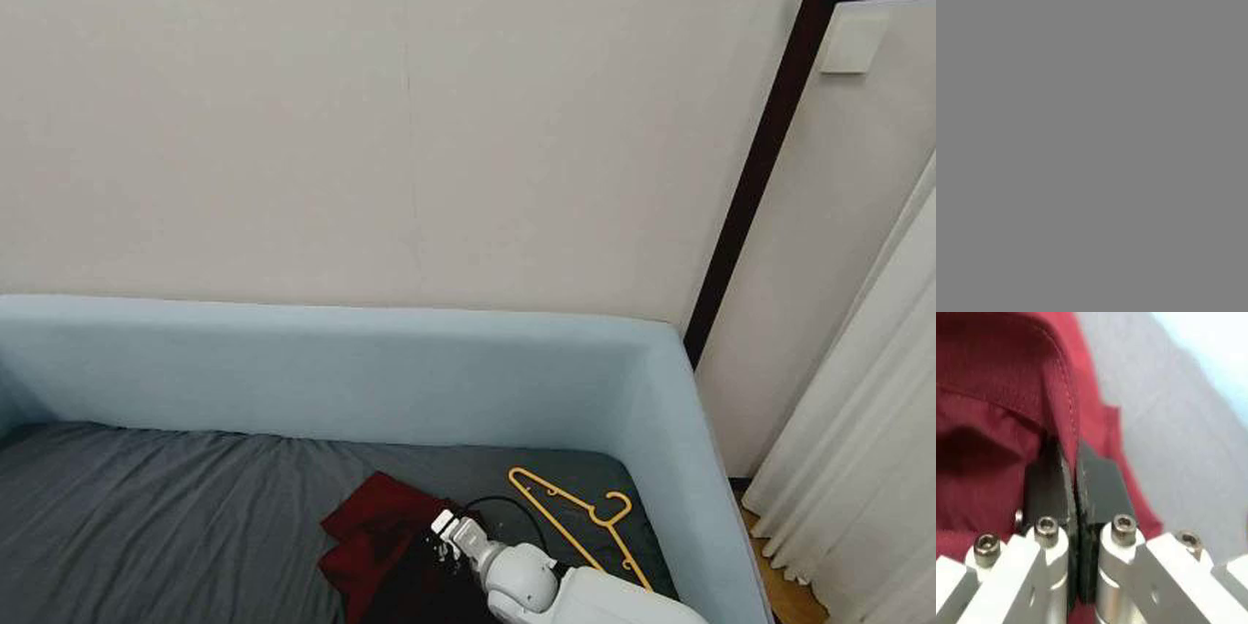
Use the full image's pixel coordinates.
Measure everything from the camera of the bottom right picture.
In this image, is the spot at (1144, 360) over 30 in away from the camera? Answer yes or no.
no
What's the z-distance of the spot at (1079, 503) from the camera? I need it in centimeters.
Around 10.5 cm.
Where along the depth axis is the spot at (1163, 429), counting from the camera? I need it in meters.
The depth is 0.325 m.
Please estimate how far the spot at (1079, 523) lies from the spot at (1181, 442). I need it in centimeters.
It comes to 25.2 cm.
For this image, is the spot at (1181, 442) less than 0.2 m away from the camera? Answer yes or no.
no
